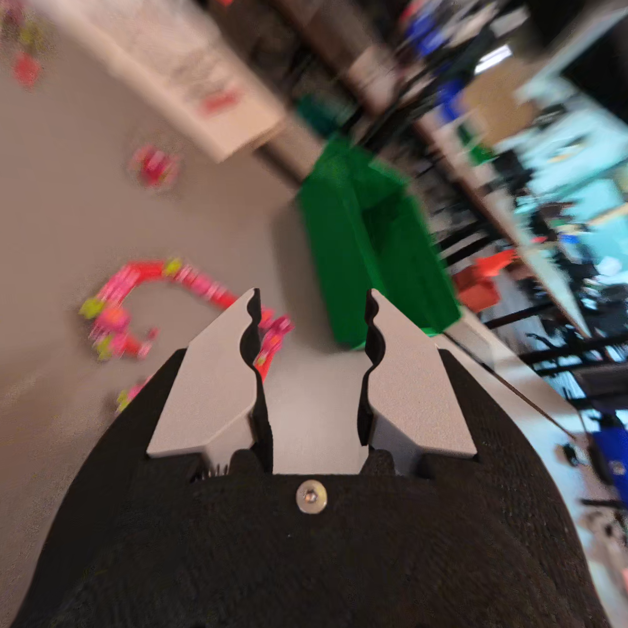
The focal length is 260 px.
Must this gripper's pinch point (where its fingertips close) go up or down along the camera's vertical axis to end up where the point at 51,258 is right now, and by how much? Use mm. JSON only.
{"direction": "up", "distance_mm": 32}

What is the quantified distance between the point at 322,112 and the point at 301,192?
1905 millimetres

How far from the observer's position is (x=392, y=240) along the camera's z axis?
20.43 inches

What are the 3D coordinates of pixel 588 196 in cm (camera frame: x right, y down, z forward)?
(485.9, -207.5, 466.2)

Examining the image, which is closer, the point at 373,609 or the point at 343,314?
the point at 373,609

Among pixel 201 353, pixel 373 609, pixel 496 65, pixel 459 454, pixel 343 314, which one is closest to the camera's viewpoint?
pixel 373 609

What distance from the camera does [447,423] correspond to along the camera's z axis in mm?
67

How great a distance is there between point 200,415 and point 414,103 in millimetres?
612

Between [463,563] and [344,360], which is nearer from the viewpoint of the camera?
[463,563]

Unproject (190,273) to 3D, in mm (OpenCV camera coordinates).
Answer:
(-131, -43, 281)

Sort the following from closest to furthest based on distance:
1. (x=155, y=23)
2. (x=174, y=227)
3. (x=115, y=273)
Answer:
(x=115, y=273) < (x=174, y=227) < (x=155, y=23)

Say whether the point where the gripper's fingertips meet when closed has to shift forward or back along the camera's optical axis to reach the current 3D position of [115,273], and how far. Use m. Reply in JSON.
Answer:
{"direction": "forward", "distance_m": 0.089}

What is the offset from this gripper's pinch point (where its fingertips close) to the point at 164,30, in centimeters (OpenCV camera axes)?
(-22.2, -40.8, 23.8)

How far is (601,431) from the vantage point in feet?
3.460

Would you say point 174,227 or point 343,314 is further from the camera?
point 343,314

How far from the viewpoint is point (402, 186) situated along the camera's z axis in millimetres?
502

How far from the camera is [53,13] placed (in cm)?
29.8

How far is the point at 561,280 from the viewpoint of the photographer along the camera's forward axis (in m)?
2.550

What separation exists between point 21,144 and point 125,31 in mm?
248

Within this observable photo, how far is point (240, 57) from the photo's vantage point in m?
0.501

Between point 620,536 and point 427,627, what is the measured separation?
1.271 m

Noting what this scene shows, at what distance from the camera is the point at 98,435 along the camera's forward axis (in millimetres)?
195

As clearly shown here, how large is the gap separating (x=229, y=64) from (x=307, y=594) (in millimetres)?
664

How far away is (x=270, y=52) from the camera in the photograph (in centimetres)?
206.5

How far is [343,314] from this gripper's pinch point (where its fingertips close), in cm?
20.9

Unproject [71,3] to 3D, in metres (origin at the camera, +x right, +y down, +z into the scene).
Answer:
(-0.291, -0.373, 0.317)

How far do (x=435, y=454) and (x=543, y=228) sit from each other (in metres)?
5.869
